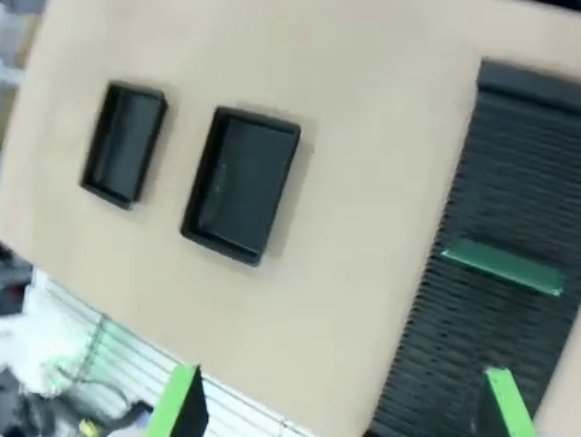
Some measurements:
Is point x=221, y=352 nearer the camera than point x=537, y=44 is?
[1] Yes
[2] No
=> 2
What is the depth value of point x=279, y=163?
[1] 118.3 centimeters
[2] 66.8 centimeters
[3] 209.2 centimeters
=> 2
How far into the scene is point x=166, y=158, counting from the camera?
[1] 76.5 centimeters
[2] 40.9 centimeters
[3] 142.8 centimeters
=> 1
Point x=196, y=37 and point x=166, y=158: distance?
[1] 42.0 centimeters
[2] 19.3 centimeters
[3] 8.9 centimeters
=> 2
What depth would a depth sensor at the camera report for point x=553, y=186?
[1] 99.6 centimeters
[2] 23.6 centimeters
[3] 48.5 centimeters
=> 3
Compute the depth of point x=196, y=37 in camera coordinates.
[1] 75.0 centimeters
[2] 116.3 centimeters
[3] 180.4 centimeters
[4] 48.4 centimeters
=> 1
